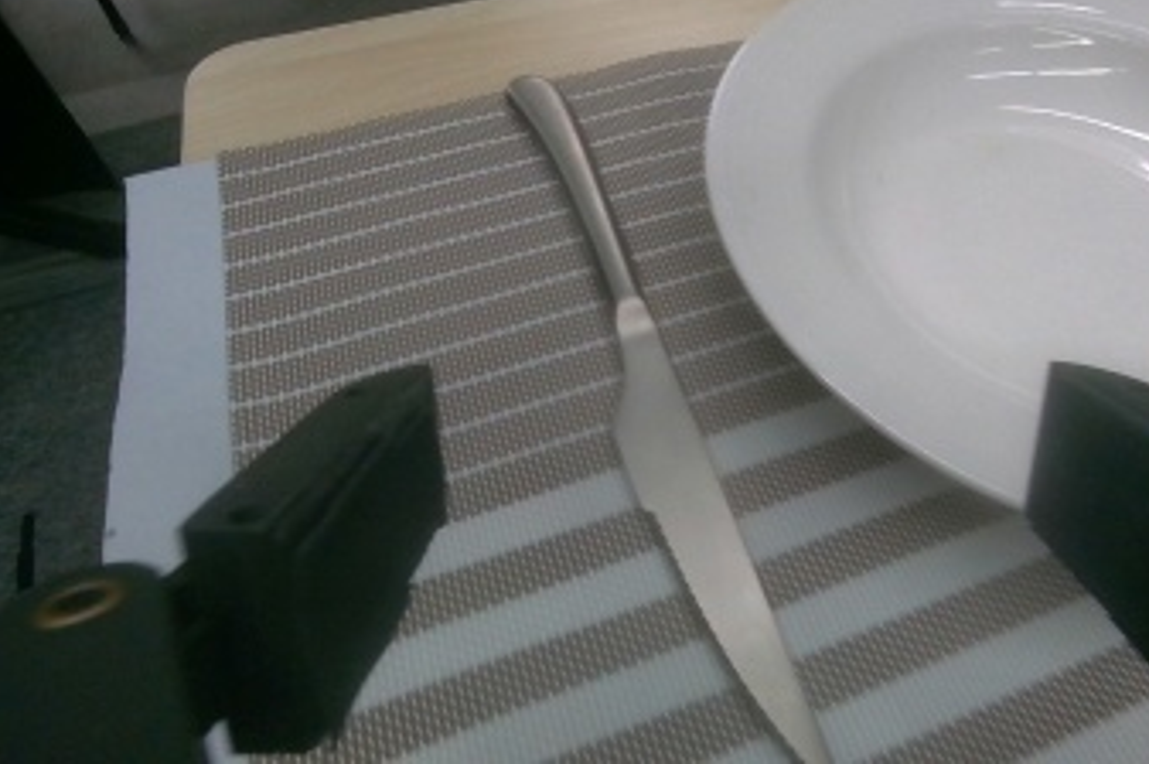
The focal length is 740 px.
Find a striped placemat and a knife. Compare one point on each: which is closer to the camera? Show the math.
Striped placemat: pixel (407, 250), depth ≈ 22.4 cm
Knife: pixel (656, 431), depth ≈ 18.8 cm
Comparison: 18.8 < 22.4
Answer: knife
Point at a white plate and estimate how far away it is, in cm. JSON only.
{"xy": [1048, 148], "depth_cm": 24.0}
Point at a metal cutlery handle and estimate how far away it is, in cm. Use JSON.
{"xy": [536, 97], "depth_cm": 25.1}
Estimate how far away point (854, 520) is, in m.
0.178
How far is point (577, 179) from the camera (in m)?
0.233
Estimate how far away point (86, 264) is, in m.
1.006
